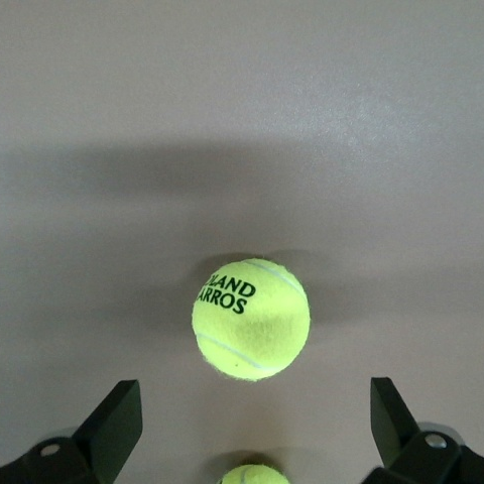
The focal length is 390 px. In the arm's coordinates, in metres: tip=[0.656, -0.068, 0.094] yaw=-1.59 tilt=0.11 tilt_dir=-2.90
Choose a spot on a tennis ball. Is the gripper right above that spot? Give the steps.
Tennis ball: pixel (251, 318)
Where the gripper would land: (257, 342)
Offset right in the image ≈ -0.003 m
Offset up in the image ≈ 0.012 m
Image right, in the arm's axes = (cos(yaw), sin(yaw)) = (cos(-1.59), sin(-1.59)) = (-0.019, -1.000)
Image up, in the arm's axes = (-sin(yaw), cos(yaw)) = (1.000, -0.019)
Move = offset right * image right + offset up * image up = -0.003 * (-0.019, -1.000) + 0.012 * (1.000, -0.019) = (0.012, 0.003) m
Goal = tip + move = (0.656, -0.068) + (0.012, 0.003) = (0.668, -0.065) m
Length of the move = sqrt(0.012^2 + 0.003^2) = 0.012 m
Lined up (within 0.02 m)? 0.012 < 0.02, so yes
